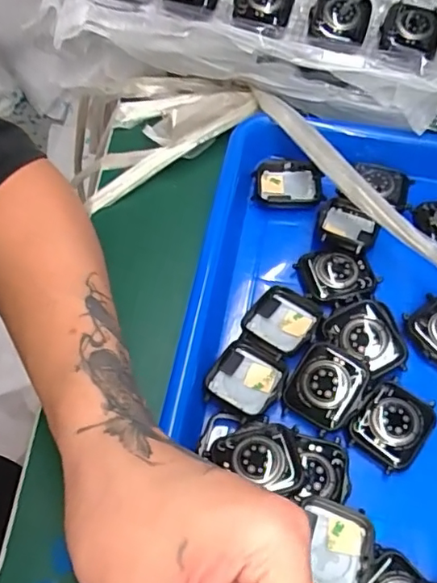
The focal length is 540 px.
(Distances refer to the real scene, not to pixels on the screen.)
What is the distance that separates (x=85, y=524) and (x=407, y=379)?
0.198 meters

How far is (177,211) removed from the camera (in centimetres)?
39.9

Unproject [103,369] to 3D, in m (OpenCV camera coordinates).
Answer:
(-0.048, 0.032, 0.223)

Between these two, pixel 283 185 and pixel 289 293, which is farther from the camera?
pixel 283 185

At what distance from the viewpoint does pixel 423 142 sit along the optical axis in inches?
14.77

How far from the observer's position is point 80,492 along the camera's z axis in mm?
189

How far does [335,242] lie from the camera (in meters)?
0.339

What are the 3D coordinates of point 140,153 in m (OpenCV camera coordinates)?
(-0.056, -0.099, 0.392)

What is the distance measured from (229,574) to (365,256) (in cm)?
22.2

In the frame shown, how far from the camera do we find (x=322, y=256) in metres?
0.340

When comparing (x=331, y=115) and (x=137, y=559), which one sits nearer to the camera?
(x=137, y=559)

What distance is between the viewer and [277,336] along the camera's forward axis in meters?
0.323

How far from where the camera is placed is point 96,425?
0.666 ft

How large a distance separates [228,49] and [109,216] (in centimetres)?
14.0

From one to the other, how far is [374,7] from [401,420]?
0.909 ft

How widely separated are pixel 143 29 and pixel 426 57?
18.9 centimetres

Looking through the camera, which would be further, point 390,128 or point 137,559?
point 390,128

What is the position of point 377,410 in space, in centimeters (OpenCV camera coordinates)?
(8.4, 6.3, 28.8)

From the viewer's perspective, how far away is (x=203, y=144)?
1.284 feet

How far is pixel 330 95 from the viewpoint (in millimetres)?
381

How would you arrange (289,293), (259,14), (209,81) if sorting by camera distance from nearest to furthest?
(289,293) → (259,14) → (209,81)

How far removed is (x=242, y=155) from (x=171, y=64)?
86 mm

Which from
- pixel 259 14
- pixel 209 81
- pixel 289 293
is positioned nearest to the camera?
pixel 289 293
